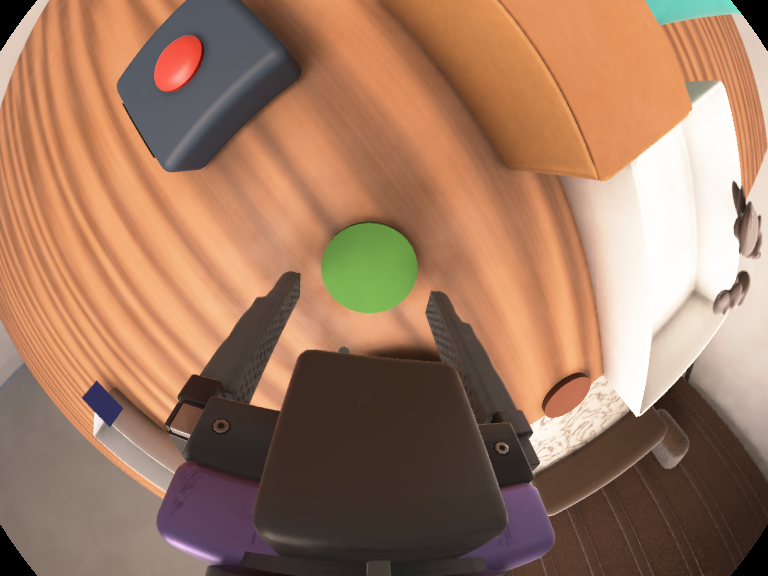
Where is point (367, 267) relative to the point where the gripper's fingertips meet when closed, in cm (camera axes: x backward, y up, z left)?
(-1.4, 1.7, -0.1)

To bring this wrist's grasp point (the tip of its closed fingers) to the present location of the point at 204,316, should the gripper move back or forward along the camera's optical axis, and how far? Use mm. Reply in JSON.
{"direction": "forward", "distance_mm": 32}

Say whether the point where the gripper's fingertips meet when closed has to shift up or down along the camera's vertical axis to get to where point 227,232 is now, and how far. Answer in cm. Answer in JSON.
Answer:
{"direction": "up", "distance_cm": 4.4}

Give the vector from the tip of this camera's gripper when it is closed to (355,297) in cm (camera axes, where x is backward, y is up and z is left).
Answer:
(-2.3, -0.3, 0.8)

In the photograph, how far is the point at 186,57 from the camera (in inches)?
3.07

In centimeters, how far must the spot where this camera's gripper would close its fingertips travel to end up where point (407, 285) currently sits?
3.6

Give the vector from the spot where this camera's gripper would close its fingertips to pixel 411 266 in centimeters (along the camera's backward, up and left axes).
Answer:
(-1.5, 1.8, -3.1)

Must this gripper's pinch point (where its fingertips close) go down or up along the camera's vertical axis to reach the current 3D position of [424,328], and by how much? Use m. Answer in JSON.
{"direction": "down", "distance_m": 0.029}

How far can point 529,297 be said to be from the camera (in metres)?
0.20

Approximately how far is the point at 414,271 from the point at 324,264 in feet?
0.20

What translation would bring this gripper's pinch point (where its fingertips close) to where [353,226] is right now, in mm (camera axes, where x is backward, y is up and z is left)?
(-2, 43, 8)

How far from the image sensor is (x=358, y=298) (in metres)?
0.19

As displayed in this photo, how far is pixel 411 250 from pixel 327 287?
0.208 ft

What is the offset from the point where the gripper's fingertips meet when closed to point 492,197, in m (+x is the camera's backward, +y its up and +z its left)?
(-0.003, 0.066, -0.087)

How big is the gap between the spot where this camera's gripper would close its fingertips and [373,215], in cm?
5.2

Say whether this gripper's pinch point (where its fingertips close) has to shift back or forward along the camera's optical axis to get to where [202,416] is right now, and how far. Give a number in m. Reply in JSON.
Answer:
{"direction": "back", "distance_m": 0.119}

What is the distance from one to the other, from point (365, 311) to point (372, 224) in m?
0.06

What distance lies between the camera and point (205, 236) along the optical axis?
6.77 inches

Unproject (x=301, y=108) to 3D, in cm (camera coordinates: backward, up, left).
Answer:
(-14.1, 11.4, 5.3)

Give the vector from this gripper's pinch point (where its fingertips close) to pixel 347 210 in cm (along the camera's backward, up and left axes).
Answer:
(-0.4, 5.4, 1.2)
